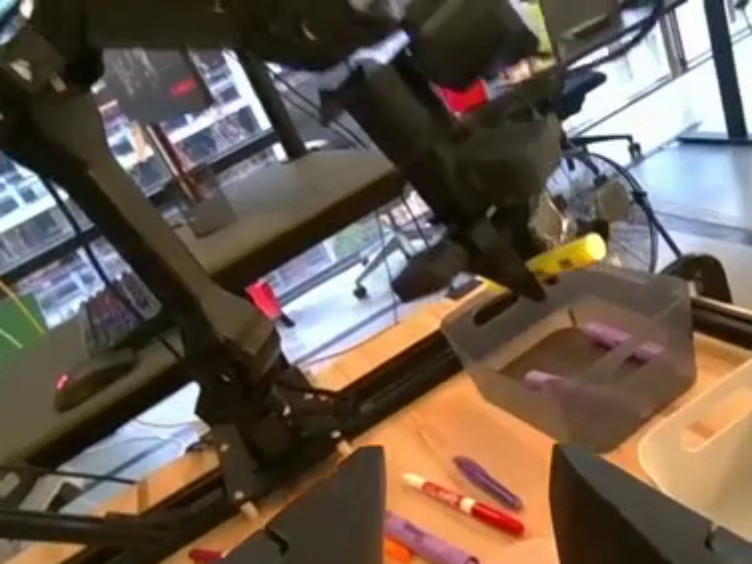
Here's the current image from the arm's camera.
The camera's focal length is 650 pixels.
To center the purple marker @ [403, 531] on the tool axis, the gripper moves 0.019 m left and 0.240 m down.
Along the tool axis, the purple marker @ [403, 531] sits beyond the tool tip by 0.320 m.
